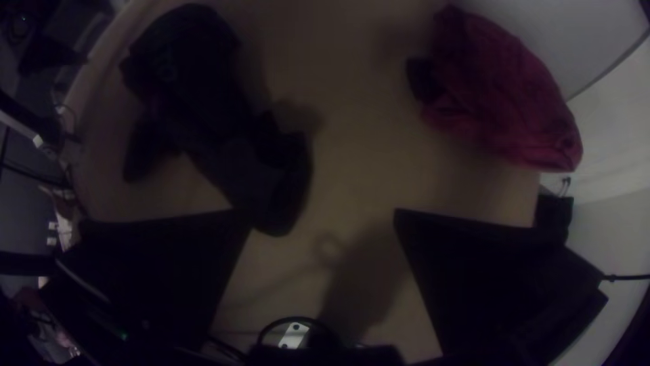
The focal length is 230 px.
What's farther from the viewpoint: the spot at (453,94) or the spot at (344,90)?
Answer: the spot at (344,90)
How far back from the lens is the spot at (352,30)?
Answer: 35.6 centimeters
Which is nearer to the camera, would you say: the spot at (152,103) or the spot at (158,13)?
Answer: the spot at (152,103)
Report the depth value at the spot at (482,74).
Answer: 24.8 centimeters
